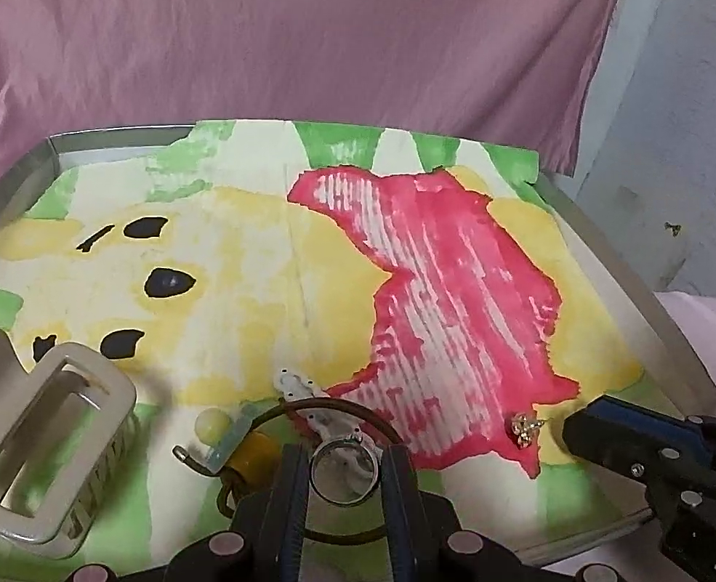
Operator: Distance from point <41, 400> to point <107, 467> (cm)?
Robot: Around 3.2 cm.
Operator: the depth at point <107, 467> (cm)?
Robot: Estimated at 10.6 cm.
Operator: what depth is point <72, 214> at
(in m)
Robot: The depth is 0.207 m.
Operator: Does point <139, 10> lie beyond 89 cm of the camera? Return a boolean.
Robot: false
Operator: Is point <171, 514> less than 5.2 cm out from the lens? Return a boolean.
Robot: false
